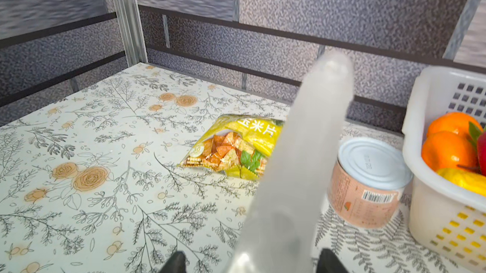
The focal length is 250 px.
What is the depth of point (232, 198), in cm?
30.1
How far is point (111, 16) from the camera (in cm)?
57.5
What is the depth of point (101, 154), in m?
0.351
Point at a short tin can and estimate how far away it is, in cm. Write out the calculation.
Location: (371, 175)
Edges: (346, 221), (385, 143)
Size in pixels = √((385 - 346)² + (221 - 143)²) = 87 px
Actual size ≈ 9.4 cm
Distance = focal length × actual size / size in pixels = 250 × 9.4 / 87 = 27.0 cm
